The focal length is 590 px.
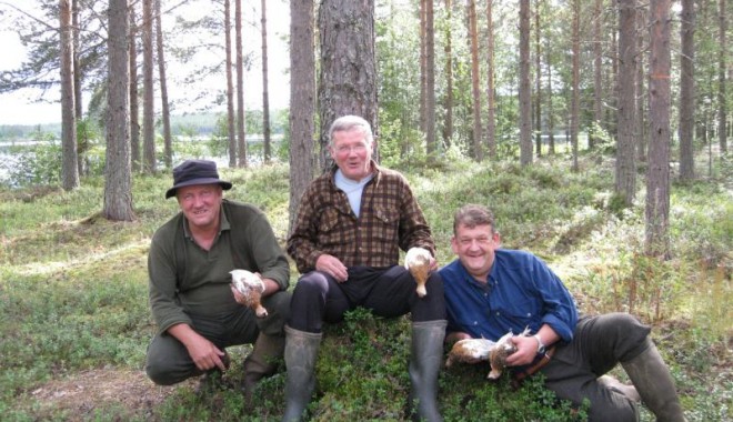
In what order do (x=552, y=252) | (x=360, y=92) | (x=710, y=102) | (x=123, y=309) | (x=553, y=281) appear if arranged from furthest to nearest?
1. (x=710, y=102)
2. (x=552, y=252)
3. (x=123, y=309)
4. (x=360, y=92)
5. (x=553, y=281)

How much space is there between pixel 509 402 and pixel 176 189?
261 centimetres

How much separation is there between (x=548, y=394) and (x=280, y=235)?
8006mm

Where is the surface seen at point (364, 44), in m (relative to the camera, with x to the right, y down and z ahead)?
(-0.02, -1.53, 5.41)

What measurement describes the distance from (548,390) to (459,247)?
42.4 inches

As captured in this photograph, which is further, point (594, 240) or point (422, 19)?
point (422, 19)

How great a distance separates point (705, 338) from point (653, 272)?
3.30ft

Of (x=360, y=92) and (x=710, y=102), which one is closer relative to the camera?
(x=360, y=92)

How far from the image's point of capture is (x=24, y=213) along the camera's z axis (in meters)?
14.6

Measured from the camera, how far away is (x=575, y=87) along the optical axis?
26828 mm

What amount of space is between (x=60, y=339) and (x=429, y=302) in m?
4.05

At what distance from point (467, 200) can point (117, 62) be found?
27.6ft

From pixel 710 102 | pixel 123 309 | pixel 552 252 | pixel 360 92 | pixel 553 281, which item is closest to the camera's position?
pixel 553 281

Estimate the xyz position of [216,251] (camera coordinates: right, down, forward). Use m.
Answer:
(-1.07, 0.29, 4.16)

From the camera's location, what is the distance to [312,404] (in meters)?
3.72

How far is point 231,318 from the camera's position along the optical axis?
4.22 meters

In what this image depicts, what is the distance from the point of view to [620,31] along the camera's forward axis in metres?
13.4

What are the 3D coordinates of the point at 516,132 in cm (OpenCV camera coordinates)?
(1055, -549, 4112)

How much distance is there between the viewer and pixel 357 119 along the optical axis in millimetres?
4180

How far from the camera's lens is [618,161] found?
1360 cm

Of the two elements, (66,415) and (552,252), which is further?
(552,252)

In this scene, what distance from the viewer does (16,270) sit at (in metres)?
9.23

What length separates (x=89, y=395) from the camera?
462 cm
